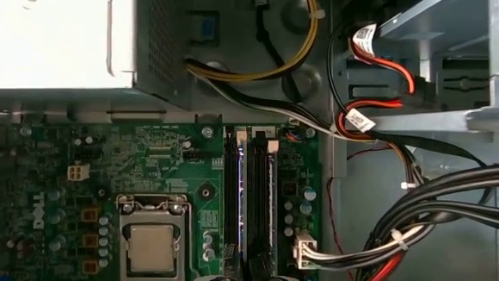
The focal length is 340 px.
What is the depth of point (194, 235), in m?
0.24
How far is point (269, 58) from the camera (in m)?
0.25
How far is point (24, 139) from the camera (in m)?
0.25
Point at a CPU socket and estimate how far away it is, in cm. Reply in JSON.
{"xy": [153, 220], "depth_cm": 23.8}
